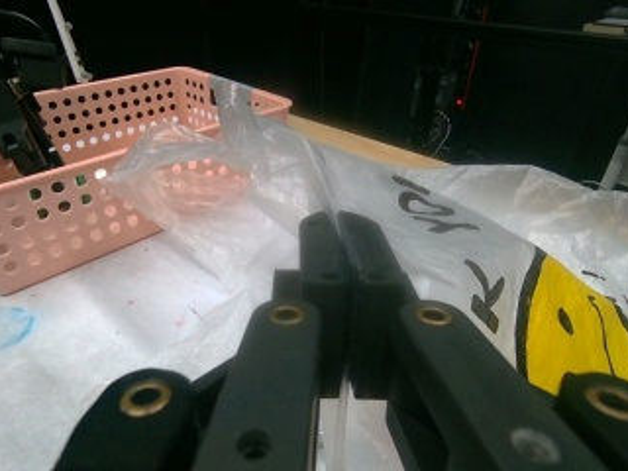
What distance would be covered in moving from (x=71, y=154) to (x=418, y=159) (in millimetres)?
405

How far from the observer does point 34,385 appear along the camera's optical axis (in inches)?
9.17

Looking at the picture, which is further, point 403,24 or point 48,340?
point 403,24

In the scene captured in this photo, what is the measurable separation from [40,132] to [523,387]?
423 millimetres

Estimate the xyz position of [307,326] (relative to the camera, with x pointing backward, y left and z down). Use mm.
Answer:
(-69, 1, 15)

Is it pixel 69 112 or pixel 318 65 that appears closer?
pixel 69 112

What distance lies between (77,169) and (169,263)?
0.307 ft

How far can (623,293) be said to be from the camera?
0.979 feet

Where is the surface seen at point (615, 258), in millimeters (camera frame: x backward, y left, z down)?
(-321, -223, 17)

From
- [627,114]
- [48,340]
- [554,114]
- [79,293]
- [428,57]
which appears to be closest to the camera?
[48,340]

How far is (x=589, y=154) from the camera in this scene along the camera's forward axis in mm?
1521

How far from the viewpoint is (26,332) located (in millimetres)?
266

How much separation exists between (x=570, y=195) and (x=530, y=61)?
156.4 centimetres

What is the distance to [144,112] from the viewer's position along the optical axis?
1.679ft

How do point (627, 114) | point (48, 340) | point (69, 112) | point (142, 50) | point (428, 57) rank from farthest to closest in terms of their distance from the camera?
point (428, 57), point (627, 114), point (142, 50), point (69, 112), point (48, 340)

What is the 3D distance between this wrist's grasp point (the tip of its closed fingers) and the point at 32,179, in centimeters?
25.0

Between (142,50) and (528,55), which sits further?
(528,55)

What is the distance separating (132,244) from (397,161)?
1.050ft

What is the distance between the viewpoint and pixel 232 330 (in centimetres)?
26.8

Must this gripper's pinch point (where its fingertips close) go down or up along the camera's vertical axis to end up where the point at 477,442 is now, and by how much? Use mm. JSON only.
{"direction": "down", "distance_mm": 17}

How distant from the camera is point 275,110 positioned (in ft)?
1.302

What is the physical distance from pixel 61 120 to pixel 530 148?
5.598 ft

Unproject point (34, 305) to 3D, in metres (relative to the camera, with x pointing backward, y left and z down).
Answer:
(-0.287, 0.193, 0.048)

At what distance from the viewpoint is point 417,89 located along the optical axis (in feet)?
5.908

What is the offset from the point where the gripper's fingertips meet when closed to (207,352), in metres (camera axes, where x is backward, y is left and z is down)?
(-0.140, 0.069, 0.063)

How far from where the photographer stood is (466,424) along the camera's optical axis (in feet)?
0.168

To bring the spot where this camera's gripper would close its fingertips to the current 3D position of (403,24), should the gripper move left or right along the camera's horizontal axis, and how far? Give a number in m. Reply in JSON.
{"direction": "right", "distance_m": 0.216}
